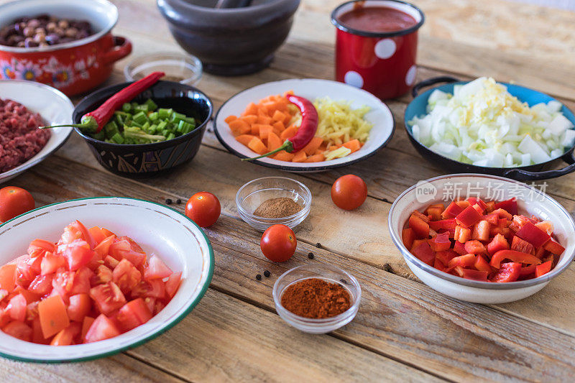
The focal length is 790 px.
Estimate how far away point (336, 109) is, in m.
0.856
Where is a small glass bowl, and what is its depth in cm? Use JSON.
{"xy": [327, 277], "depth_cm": 68.2}
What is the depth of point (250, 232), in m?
0.759
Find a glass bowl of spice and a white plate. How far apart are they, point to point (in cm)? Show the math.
Glass bowl of spice: pixel (317, 297), depth ≈ 65.8 cm
White plate: pixel (310, 94), depth ≈ 91.8 cm
Gap across the image ≈ 20.1 cm
Depth gap = 91.8 - 65.8 = 26.0 cm
Total distance = sqrt(gap across the image^2 + depth gap^2) = sqrt(20.1^2 + 26.0^2) = 32.9 cm
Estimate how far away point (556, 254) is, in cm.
67.5
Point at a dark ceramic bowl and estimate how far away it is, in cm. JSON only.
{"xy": [156, 150], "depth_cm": 78.3}
